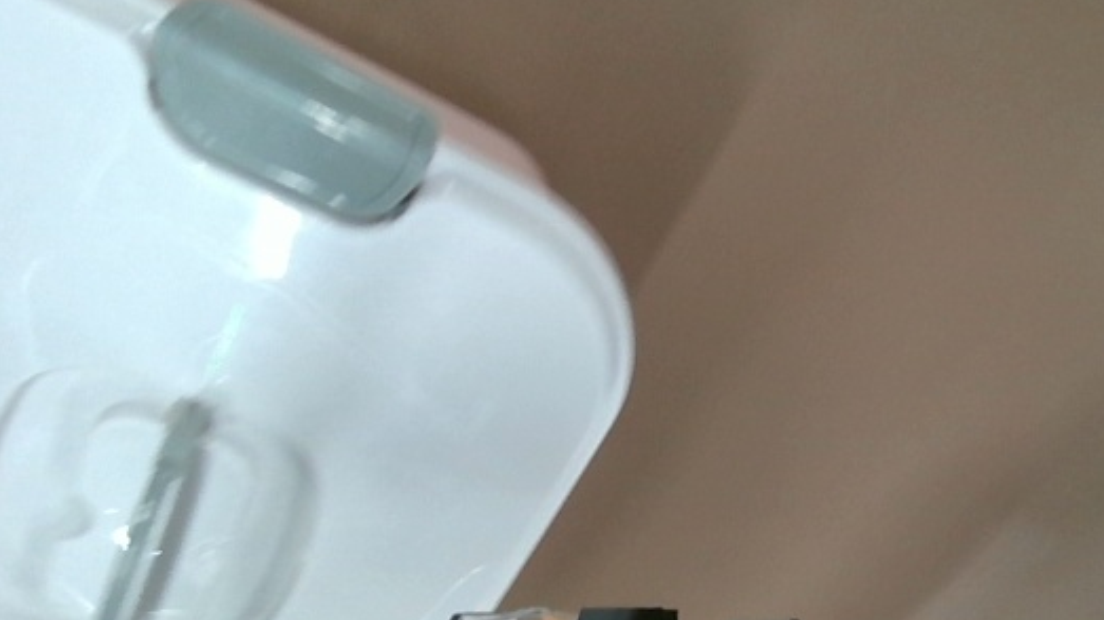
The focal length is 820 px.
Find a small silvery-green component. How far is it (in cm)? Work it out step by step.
Pixel: (256, 100)
Opposite edges: (252, 177), (316, 49)
Size in the image = √((316 - 252)² + (177 - 49)²) = 143 px
True size ≈ 3.6 cm
Distance from the camera = focal length · true size / size in the image = 820 · 3.6 / 143 = 20.6 cm
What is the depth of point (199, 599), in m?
0.283
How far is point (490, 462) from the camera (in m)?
0.269
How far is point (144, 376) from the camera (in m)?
0.236
